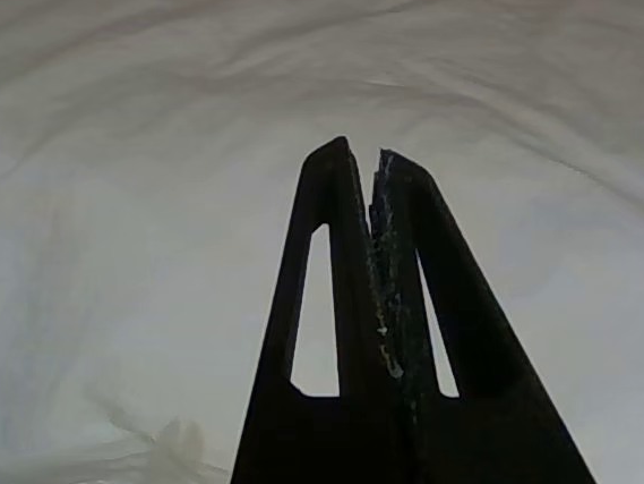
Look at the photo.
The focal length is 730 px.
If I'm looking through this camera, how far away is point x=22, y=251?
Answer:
~40.2cm
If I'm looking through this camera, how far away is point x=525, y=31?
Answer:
~52.3cm
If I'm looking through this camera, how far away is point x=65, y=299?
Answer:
~40.2cm
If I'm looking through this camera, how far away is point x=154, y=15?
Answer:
~50.8cm
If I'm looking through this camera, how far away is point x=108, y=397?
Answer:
~41.4cm
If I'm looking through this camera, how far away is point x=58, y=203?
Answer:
~40.4cm
